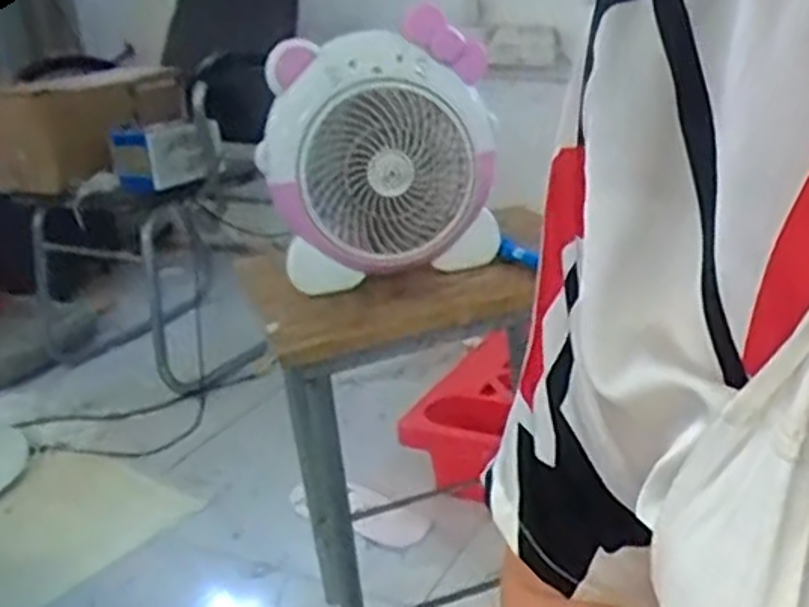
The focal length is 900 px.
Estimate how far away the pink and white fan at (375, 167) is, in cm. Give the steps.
Opposite edges: (416, 5), (416, 266)
True size: about 28.6 cm
Apparent size = 266 - 5 = 261 px
Depth = focal length * true size / apparent size = 900 * 28.6 / 261 = 98.6 cm
